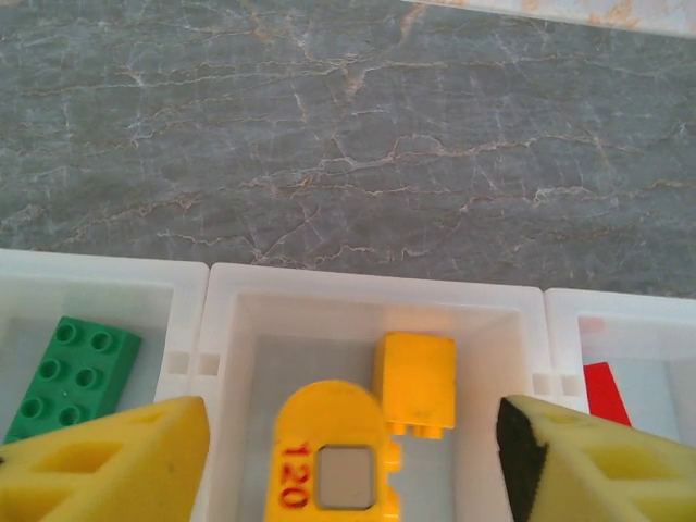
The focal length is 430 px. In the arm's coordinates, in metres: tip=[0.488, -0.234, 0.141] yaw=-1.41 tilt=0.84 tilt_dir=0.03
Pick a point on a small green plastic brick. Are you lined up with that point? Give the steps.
Small green plastic brick: at (81, 375)
Going straight down, the gripper lands at: (327, 424)
Error right in the image ≈ -0.104 m
Error up in the image ≈ 0.021 m
Image right, in the arm's axes = (cos(yaw), sin(yaw)) = (cos(-1.41), sin(-1.41)) = (0.160, -0.987)
Image up, in the arm's axes = (-sin(yaw), cos(yaw)) = (0.987, 0.160)
Move = error right × image right + error up × image up = -0.104 × (0.160, -0.987) + 0.021 × (0.987, 0.160) = (0.004, 0.106) m
Goal = tip + move = (0.488, -0.234) + (0.004, 0.106) = (0.492, -0.128) m
Distance to move = √(0.004² + 0.106²) = 0.106 m
Lined up (within 0.02 m)? 0.106 ≥ 0.02, so no
